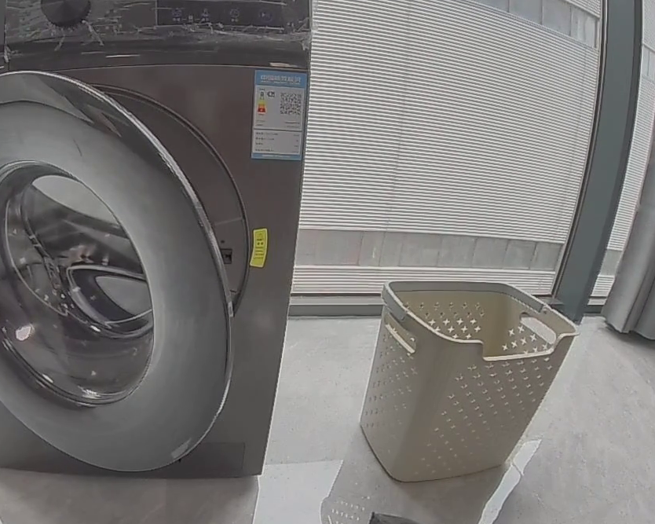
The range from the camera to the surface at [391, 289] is 0.84 metres.
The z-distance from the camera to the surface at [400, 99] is 1.35 metres.
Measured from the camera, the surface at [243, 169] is 0.52 metres away.
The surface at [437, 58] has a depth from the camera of 1.35 metres.
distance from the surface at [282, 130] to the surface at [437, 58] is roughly 1.06 metres
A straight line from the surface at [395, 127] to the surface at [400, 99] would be 0.09 metres long.
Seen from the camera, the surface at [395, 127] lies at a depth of 1.39 metres.
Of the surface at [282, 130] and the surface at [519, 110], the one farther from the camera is the surface at [519, 110].
